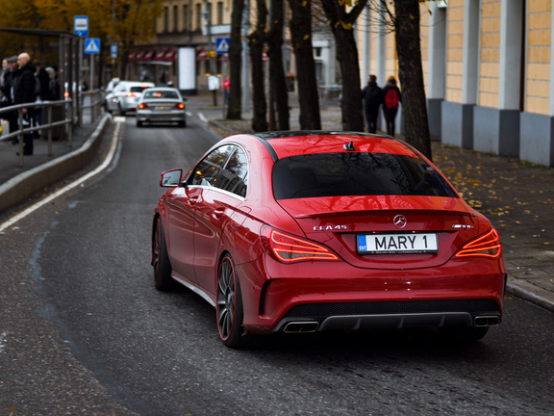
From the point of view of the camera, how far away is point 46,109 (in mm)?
23419

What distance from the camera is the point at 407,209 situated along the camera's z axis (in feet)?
21.2

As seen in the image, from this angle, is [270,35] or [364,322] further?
[270,35]

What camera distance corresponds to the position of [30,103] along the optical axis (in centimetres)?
2045

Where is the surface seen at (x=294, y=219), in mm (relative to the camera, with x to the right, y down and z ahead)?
(102, 63, 6426)

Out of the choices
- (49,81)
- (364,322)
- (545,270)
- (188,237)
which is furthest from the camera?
(49,81)

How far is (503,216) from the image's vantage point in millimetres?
13930

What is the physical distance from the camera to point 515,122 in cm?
2433

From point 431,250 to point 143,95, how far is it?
35984 millimetres

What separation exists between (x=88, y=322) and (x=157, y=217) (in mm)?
1713

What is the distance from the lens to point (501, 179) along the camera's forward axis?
62.6 feet

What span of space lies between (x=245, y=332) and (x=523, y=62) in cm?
1895

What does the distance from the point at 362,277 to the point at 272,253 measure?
1.72 feet

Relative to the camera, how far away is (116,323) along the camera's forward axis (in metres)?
7.80

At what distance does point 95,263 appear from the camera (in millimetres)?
10536

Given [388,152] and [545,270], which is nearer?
[388,152]

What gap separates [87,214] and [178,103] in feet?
88.2

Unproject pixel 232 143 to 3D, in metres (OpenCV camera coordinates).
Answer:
(-0.32, -0.46, 7.92)

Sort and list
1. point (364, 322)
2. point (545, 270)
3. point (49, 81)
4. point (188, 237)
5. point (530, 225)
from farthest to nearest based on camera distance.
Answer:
1. point (49, 81)
2. point (530, 225)
3. point (545, 270)
4. point (188, 237)
5. point (364, 322)

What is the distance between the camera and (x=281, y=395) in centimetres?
587

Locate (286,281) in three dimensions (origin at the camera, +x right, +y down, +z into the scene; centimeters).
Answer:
(5, 42, 632)

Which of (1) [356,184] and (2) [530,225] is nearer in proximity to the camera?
(1) [356,184]

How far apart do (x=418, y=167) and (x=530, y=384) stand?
1669 millimetres
